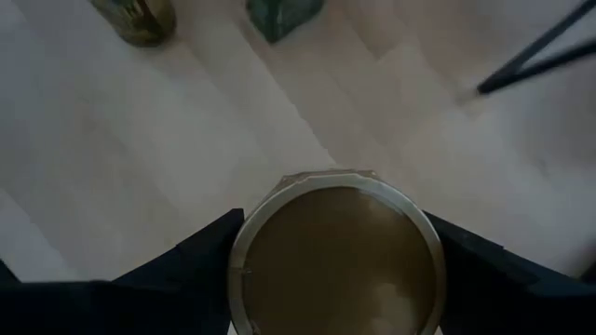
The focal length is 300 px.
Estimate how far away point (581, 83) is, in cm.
31.9
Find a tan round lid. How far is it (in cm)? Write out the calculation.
Pixel: (333, 274)
Opposite edges: (233, 253), (436, 253)
Span in the image = 436 - 233 = 203 px
Real span ≈ 5.4 cm
Depth = focal length · real span / span in the image = 300 · 5.4 / 203 = 8.0 cm
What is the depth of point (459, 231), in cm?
8.5
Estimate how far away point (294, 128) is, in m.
0.264
